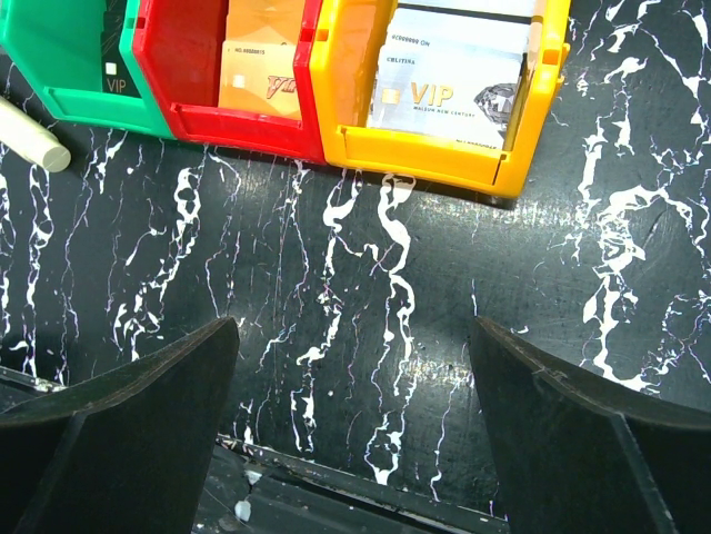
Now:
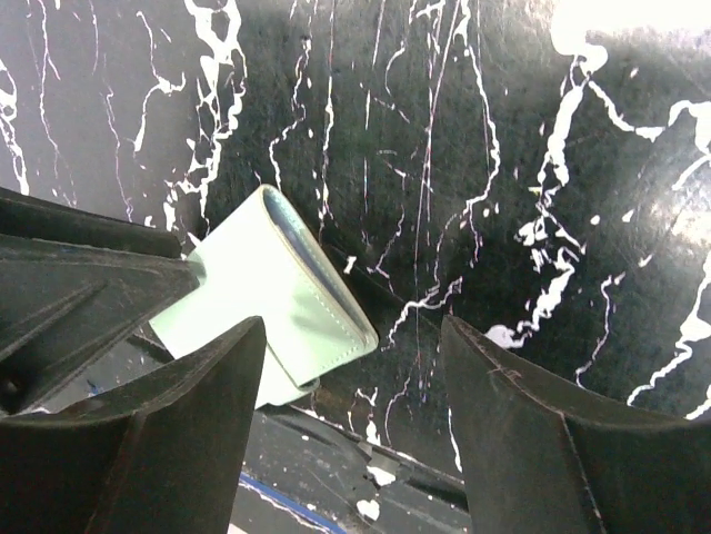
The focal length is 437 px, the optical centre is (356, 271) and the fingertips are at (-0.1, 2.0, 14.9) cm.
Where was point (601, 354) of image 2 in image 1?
[356, 355]
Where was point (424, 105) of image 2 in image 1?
[278, 244]
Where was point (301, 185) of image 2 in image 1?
[220, 281]
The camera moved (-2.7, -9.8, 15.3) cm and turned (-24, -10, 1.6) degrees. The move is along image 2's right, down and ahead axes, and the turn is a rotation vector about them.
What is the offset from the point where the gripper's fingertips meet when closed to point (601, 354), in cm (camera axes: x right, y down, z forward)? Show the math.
Same point in image 1: (356, 355)
Lens distortion: small
With the camera's turn undone = (356, 355) rotated by (24, 10, -1.6) degrees = (434, 167)
Parallax in y = 167 - 354 = -187 px
Pixels from centre = 167 - 271 = -104 px
Depth = (focal length * move down - pixels from centre * move ahead) / parallax = (437 * (-9.8) - (-104) * 15.3) / (-187) = (-4282.6 - (-1591.2)) / (-187) = -2691.4 / (-187) = 14.4 cm
Right of the camera = (x - centre x) * depth / focal length = (601 - 356) * 14.4 / 437 = 8.1 cm
Down from the camera = (y - centre y) * depth / focal length = (354 - 271) * 14.4 / 437 = 2.7 cm
Offset = (right, down, depth) - fingertips = (8.1, 2.7, 14.4) - (-0.1, 2.0, 14.9) = (8.2, 0.7, -0.5) cm
If I closed now, would that point be between the fingertips? no
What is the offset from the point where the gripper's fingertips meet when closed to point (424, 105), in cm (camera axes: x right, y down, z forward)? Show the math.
Same point in image 1: (278, 244)
Lens distortion: small
With the camera's turn undone = (278, 244) rotated by (24, 10, -1.6) degrees = (348, 46)
Parallax in x = 348 - 424 = -76 px
Pixels from centre = 348 - 356 = -8 px
Depth = (focal length * move right - pixels from centre * move ahead) / parallax = (437 * (-2.7) - (-8) * 15.3) / (-76) = (-1179.9 - (-122.4)) / (-76) = -1057.5 / (-76) = 13.9 cm
Right of the camera = (x - centre x) * depth / focal length = (424 - 356) * 13.9 / 437 = 2.2 cm
Down from the camera = (y - centre y) * depth / focal length = (105 - 271) * 13.9 / 437 = -5.3 cm
Offset = (right, down, depth) - fingertips = (2.2, -5.3, 13.9) - (-0.1, 2.0, 14.9) = (2.3, -7.3, -1.0) cm
If I closed now, would that point be between the fingertips? no
